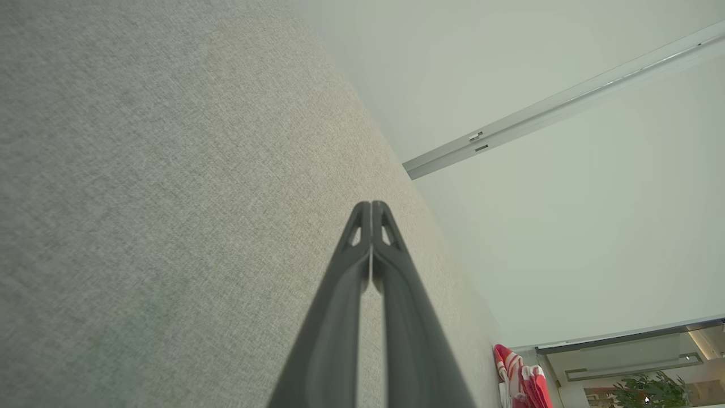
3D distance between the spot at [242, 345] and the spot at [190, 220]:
2.8in
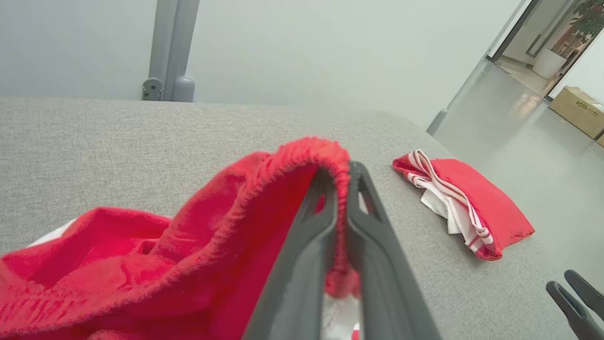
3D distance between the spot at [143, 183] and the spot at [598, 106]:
158.4in
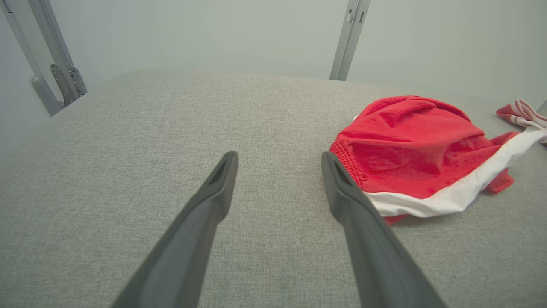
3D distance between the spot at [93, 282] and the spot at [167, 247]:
5.4in
